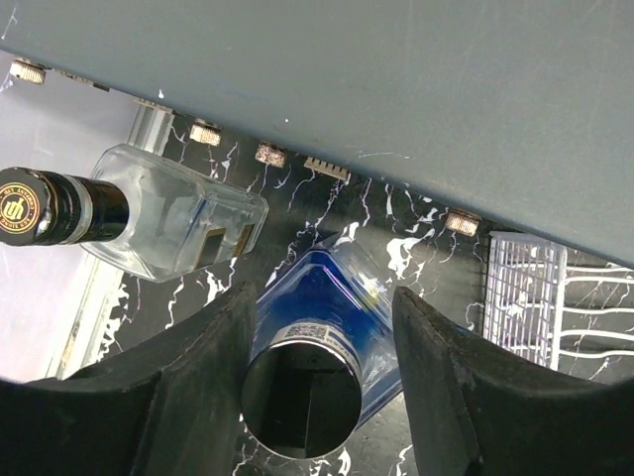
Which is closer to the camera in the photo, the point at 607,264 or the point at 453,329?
the point at 453,329

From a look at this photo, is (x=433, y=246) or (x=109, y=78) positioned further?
(x=433, y=246)

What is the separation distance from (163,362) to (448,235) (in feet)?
1.204

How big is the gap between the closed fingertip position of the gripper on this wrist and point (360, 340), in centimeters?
2.1

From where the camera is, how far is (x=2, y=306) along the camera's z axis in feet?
1.276

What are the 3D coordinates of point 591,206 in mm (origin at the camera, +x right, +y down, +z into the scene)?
(73, -8, 111)

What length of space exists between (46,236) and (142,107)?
1.105 feet

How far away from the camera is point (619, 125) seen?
0.357ft

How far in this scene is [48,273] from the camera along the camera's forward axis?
1.403 feet

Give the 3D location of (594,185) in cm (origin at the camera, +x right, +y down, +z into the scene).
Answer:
(7.4, -1.4, 11.1)

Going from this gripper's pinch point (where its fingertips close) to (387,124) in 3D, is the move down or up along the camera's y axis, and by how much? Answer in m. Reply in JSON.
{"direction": "up", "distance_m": 0.050}

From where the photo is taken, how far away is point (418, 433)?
0.109 m

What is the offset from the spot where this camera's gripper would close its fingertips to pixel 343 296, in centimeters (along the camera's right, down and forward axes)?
(0.8, 0.2, 0.4)

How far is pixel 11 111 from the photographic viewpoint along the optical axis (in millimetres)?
321

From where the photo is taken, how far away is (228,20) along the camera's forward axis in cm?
11.7

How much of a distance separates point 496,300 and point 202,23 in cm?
37.5

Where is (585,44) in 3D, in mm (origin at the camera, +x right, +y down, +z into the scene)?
(70, -50, 108)

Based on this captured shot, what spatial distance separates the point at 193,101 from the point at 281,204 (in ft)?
1.004

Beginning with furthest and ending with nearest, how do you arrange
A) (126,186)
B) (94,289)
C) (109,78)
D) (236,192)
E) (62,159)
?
(94,289) → (62,159) → (236,192) → (126,186) → (109,78)

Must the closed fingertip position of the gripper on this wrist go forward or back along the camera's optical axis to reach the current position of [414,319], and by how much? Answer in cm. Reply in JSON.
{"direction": "back", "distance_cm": 3.6}

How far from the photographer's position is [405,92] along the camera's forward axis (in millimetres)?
114

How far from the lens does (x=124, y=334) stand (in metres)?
0.446

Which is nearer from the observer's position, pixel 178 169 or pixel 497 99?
pixel 497 99

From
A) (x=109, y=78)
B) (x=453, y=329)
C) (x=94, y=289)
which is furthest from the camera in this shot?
(x=94, y=289)

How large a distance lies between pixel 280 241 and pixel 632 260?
0.338m

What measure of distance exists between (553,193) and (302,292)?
8.5cm

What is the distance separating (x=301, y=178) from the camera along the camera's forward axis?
423 millimetres
